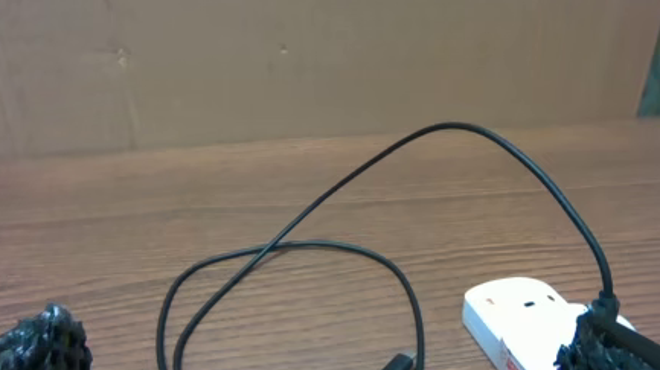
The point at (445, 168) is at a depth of 556 mm.
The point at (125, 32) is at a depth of 562 mm.
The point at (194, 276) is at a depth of 408 mm.
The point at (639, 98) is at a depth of 649 mm.
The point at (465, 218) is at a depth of 467 mm.
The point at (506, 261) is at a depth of 411 mm.
